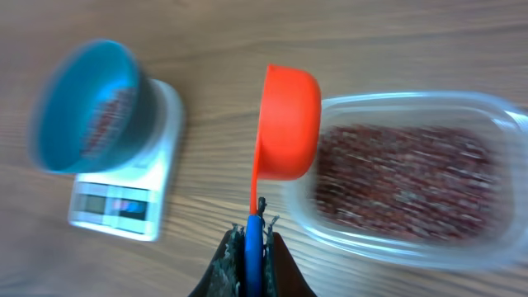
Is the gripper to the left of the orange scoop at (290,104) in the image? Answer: yes
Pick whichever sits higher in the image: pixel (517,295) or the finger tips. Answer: the finger tips
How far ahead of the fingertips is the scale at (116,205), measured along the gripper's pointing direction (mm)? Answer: 220 mm
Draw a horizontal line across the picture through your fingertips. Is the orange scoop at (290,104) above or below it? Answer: above
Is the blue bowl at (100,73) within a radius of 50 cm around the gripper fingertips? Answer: yes
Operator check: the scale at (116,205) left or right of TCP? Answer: left
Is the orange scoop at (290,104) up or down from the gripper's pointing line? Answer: up
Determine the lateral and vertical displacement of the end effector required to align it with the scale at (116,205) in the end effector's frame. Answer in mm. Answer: 196 mm left, 149 mm down
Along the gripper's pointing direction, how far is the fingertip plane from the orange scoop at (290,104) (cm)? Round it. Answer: 5 cm
